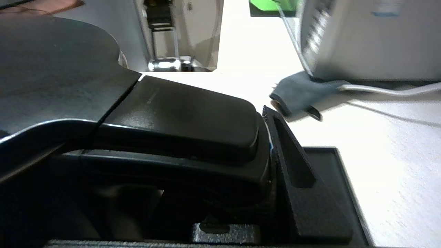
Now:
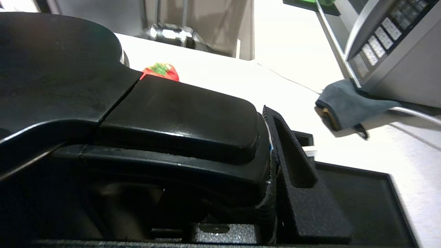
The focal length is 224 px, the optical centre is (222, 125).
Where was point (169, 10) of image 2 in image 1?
[167, 44]
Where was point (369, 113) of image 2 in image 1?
[317, 95]
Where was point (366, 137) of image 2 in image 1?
[319, 118]
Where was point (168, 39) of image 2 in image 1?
[163, 68]
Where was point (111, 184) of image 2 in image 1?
on the gripper
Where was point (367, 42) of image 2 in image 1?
[309, 34]
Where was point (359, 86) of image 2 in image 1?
[311, 74]
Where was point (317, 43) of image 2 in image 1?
[280, 44]
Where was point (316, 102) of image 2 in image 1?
[270, 95]
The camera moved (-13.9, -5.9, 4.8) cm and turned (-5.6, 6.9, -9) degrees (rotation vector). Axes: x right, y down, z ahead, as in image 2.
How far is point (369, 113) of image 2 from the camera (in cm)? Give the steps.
Match in image 1: (317, 95)
Lens distortion: small
Without the rotation = (317, 95) rotated by (5.6, -6.9, 9) degrees = (293, 87)
Shift in x = 293 - 369 = -76 px
Pixels from centre = 293 - 222 = 71 px
Depth = (focal length × move right - pixels from centre × move ahead) / shift = (224 × (-13.9) - 71 × 4.8) / (-76) = (-3113.6 - 340.8) / (-76) = -3454.4 / (-76) = 45.5 cm
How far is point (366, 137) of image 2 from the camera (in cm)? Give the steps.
Match in image 1: (319, 118)
Lens distortion: small
Without the rotation = (319, 118) rotated by (5.6, -6.9, 9) degrees = (290, 109)
Shift in x = 290 - 366 = -76 px
Pixels from centre = 290 - 222 = 68 px
Depth = (focal length × move right - pixels from centre × move ahead) / shift = (224 × (-13.9) - 68 × 4.8) / (-76) = (-3113.6 - 326.4) / (-76) = -3440 / (-76) = 45.3 cm
